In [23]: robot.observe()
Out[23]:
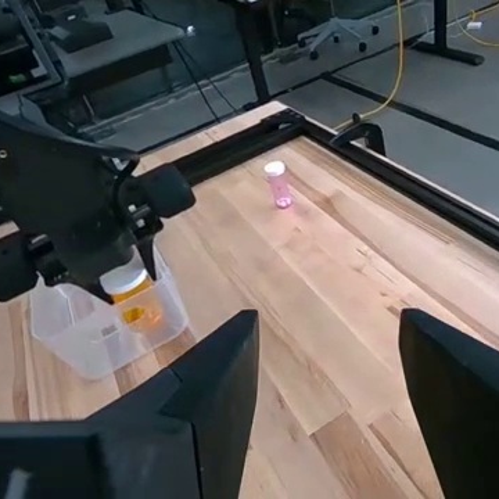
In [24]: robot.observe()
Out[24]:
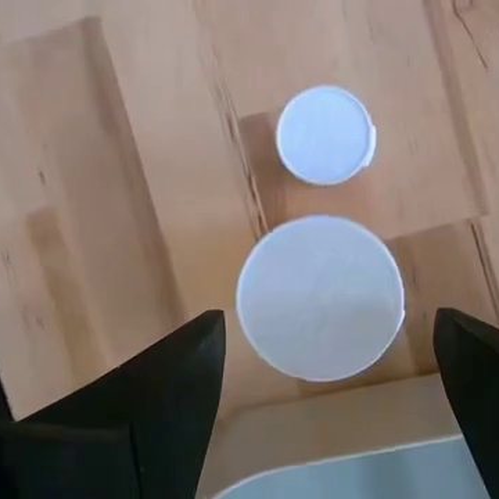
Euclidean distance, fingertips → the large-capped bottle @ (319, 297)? 0.5 in
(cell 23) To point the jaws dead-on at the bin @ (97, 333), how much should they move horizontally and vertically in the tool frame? left by 8.0 in, then down by 6.9 in
